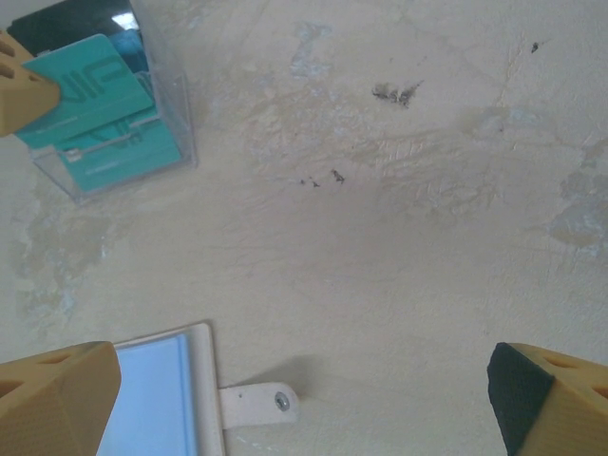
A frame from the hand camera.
Wrist camera up/down from the gripper axis toward the teal credit card seen at (102, 92) = up
required lateral move for the teal credit card seen at (102, 92) = left
fingertips to the teal credit card seen at (102, 92) along approach axis (cm) = 17.3
